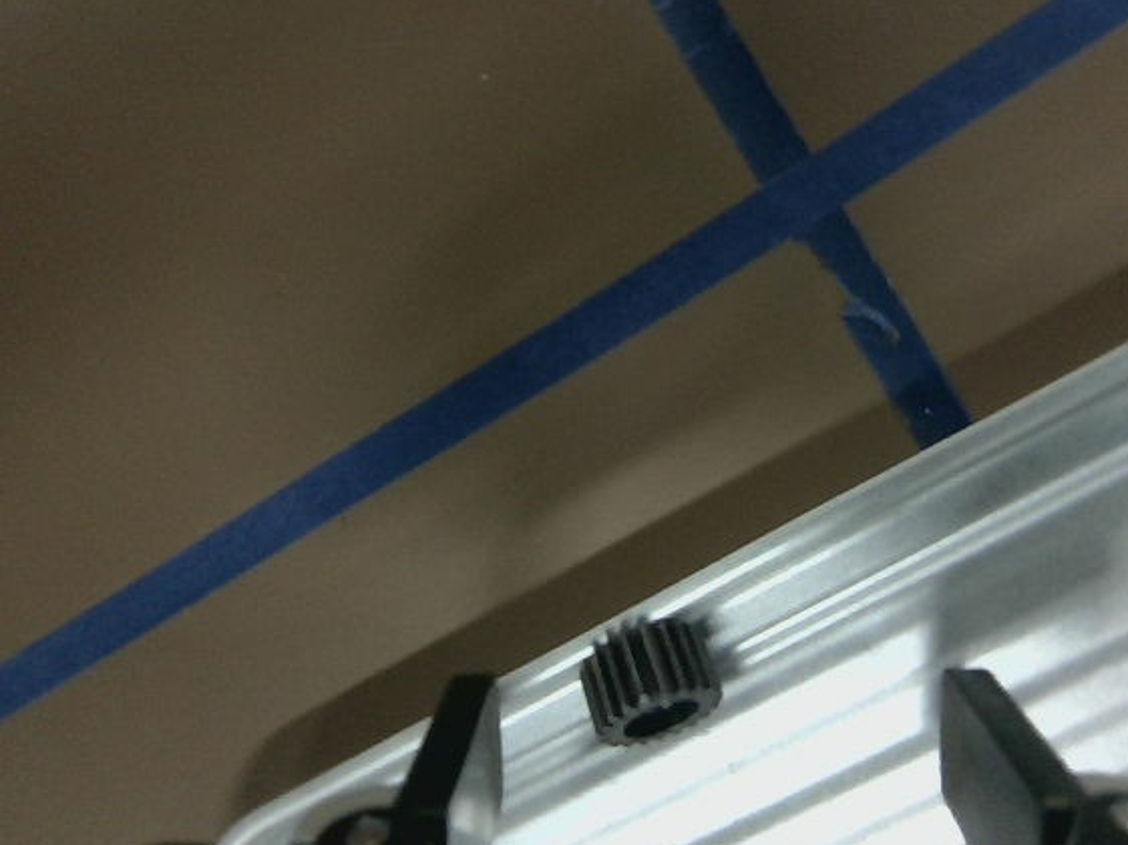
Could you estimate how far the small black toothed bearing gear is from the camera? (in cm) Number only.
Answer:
14.7
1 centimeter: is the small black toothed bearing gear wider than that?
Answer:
Yep
